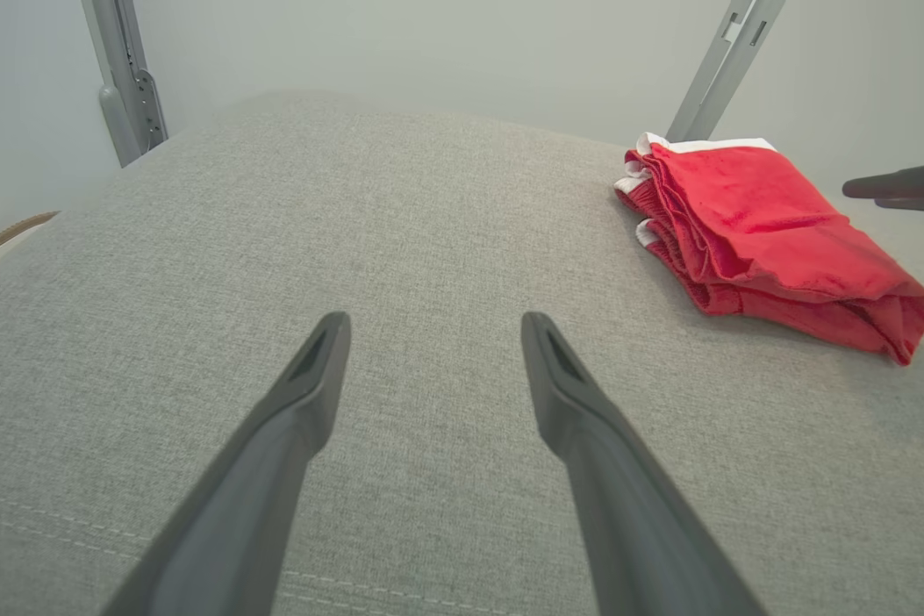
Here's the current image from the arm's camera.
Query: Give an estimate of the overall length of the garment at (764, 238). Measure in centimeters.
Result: 19.7 centimeters.
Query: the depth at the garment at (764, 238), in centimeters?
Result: 25.6 centimeters.
